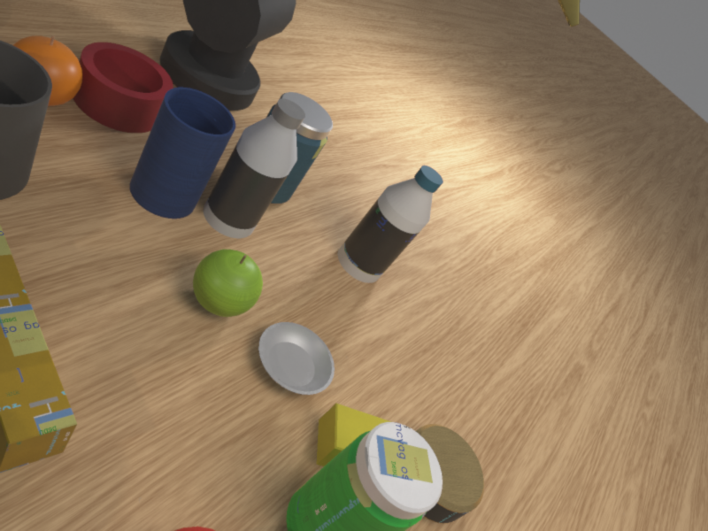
the bottle near (389, 226)/the mug near (180, 152) farther from lens = the bottle
the bowl near (296, 358)/the spot at pixel (13, 338) farther from lens = the bowl near (296, 358)
the spot at pixel (493, 238)/the spot at pixel (0, 447) farther from lens = the spot at pixel (493, 238)
the spot at pixel (398, 461)/the spot at pixel (128, 106) farther from lens = the spot at pixel (128, 106)
the spot at pixel (419, 472)/the spot at pixel (245, 7) farther from lens = the spot at pixel (245, 7)
estimated 3D distance, the spot at pixel (419, 472) to the bowl near (296, 358) = 0.20 m
Euclidean distance the spot at pixel (0, 447) to the spot at pixel (13, 338) = 0.07 m
